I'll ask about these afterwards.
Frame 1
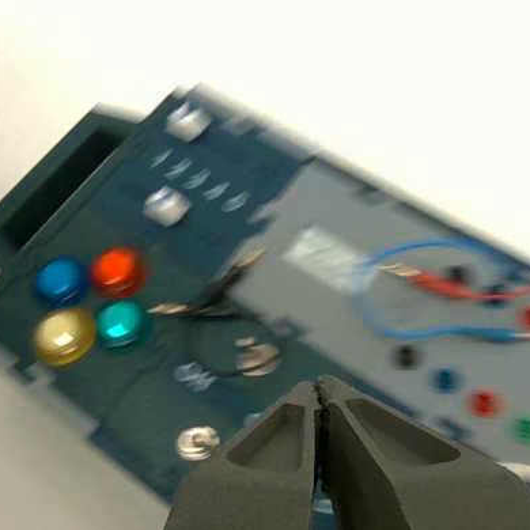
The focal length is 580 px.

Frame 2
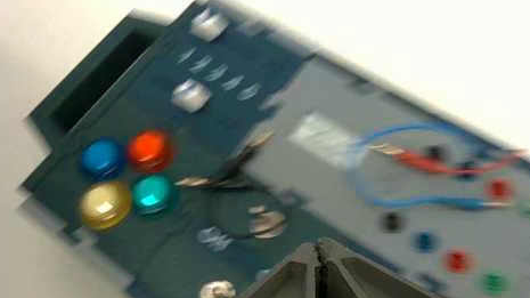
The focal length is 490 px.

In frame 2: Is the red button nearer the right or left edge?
left
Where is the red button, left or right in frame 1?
left
